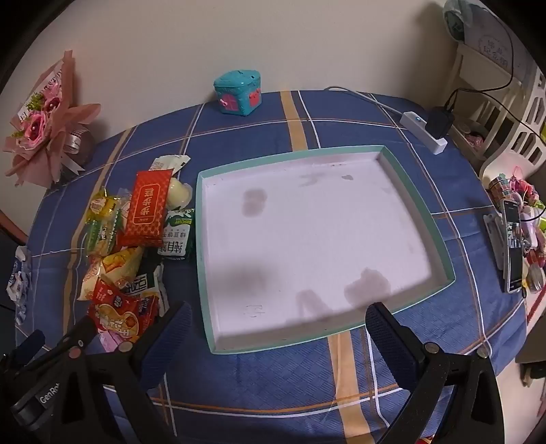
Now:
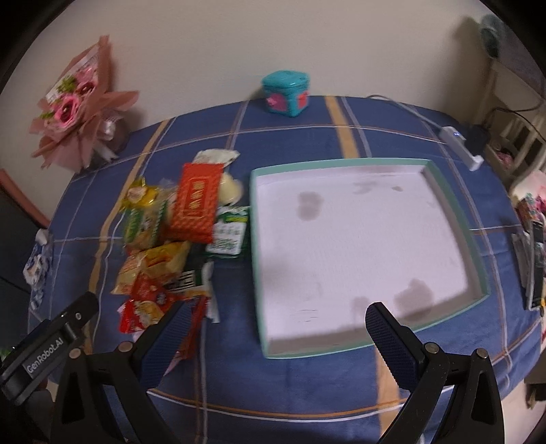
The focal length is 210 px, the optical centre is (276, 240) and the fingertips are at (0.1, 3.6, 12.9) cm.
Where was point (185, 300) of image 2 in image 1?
[139, 301]
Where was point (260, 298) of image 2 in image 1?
[205, 296]
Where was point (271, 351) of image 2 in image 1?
[218, 347]
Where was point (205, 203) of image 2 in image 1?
[155, 208]
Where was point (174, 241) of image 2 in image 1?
[129, 248]
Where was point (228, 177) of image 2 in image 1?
[177, 181]
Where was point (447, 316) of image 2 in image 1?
[407, 305]
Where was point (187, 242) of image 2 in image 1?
[139, 247]
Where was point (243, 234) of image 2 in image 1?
[188, 235]
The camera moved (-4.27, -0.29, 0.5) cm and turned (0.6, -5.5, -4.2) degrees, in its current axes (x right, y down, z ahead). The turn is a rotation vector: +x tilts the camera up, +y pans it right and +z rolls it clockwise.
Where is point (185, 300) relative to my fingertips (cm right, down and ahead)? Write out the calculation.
Match in image 1: (139, 301)
Lens distortion: too large to triangulate
Depth by eye ≈ 19.8 cm
Right of the camera ≈ -9.5 cm
Down from the camera ≈ 6.2 cm
From the fingertips = (right, down, depth) - fingertips = (-9.5, 6.2, 19.8) - (0.1, 3.6, 12.9) = (-9.6, 2.6, 6.9) cm
Between the fingers? no
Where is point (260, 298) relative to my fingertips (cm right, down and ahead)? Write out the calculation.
Match in image 1: (205, 296)
Lens distortion: too large to triangulate
Depth by eye ≈ 20.2 cm
Right of the camera ≈ -1.5 cm
Down from the camera ≈ 5.8 cm
From the fingertips = (right, down, depth) - fingertips = (-1.5, 5.8, 20.2) - (0.1, 3.6, 12.9) = (-1.6, 2.2, 7.3) cm
Between the fingers? no
